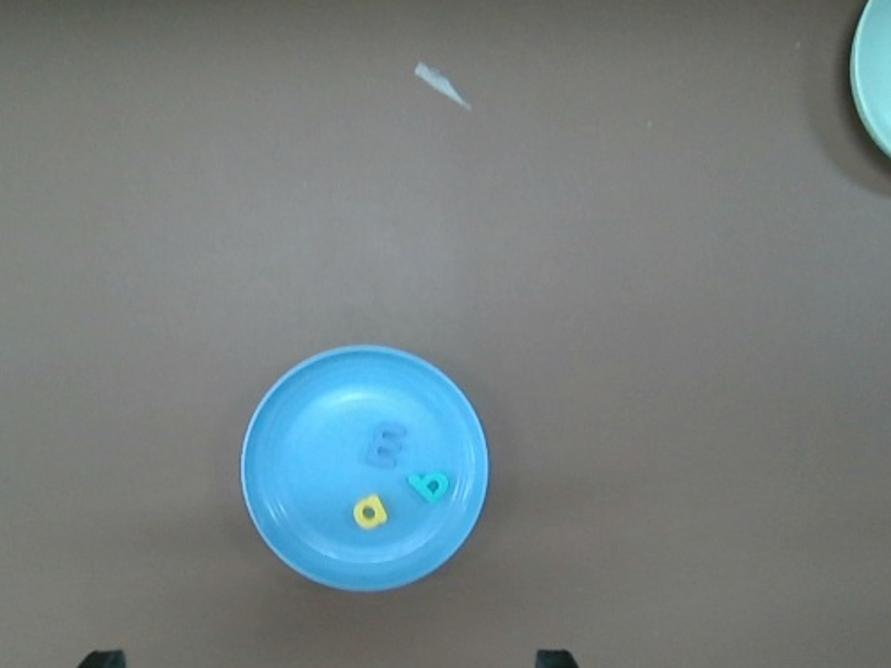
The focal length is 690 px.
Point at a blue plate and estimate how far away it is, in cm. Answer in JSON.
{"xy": [365, 445], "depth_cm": 57.2}
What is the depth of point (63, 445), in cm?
57.0
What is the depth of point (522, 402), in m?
0.578
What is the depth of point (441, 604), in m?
0.587
